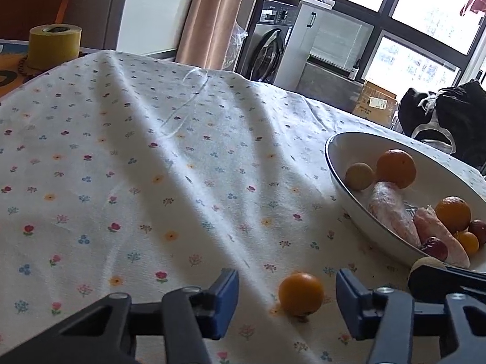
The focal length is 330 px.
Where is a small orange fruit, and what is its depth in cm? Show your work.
Position in the image: (300, 294)
Edge pixels: (280, 308), (320, 282)
Size in pixels = sqrt((320 - 280)**2 + (308 - 282)**2) = 48 px
Actual size ~ 2.7 cm
Distance from the camera = focal length * actual size / size in pixels = 330 * 2.7 / 48 = 18.6 cm
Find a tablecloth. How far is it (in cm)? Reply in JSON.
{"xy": [114, 176], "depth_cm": 21.9}
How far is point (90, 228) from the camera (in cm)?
17.4
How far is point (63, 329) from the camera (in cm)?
6.6
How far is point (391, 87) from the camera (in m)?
2.670
